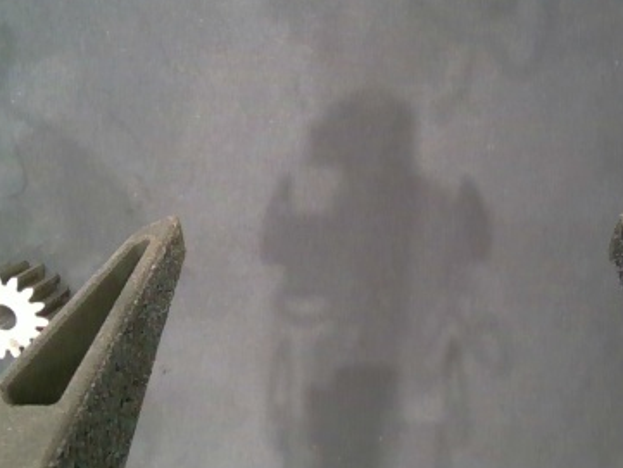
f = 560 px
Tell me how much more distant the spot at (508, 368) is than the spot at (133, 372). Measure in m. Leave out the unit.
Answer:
0.246
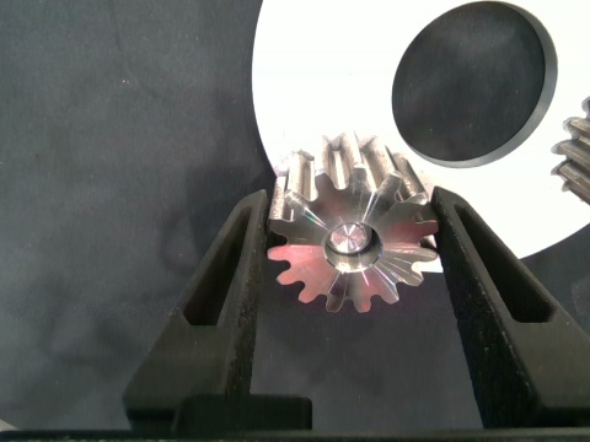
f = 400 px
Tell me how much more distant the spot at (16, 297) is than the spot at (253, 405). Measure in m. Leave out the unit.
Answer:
0.121
